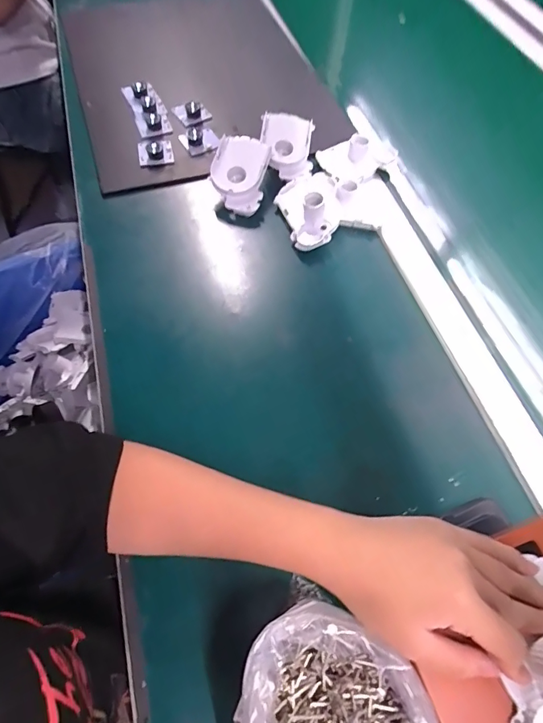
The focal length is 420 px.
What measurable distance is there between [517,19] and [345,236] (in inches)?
46.03

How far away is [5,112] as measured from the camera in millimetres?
882

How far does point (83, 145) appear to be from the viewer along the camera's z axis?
0.560 metres

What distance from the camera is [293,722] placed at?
232 millimetres

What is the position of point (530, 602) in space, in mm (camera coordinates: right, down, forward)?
(158, 147, 253)

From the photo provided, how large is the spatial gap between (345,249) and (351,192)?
0.078 metres

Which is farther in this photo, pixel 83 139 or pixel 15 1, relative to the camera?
pixel 15 1

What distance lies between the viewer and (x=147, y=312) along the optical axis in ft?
1.500

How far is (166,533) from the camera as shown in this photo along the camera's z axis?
306mm

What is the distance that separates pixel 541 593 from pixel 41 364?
764 mm

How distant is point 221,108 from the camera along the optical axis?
851 millimetres

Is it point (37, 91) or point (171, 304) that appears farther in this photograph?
point (37, 91)

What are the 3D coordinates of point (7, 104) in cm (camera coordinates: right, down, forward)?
(-54.2, -52.8, 85.3)

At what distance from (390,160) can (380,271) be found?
176 mm

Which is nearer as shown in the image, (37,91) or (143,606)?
(143,606)

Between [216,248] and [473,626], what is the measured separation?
0.425 meters

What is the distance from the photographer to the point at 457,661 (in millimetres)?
230

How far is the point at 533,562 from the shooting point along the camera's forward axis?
0.267 meters

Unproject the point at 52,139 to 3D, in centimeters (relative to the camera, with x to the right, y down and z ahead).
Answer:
(-49.1, -49.7, 93.0)

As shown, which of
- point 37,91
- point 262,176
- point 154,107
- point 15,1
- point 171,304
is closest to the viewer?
point 171,304

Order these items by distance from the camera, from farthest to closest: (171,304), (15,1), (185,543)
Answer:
(15,1) > (171,304) > (185,543)

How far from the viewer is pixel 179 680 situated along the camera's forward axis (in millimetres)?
300

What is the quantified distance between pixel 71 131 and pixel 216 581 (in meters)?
0.588
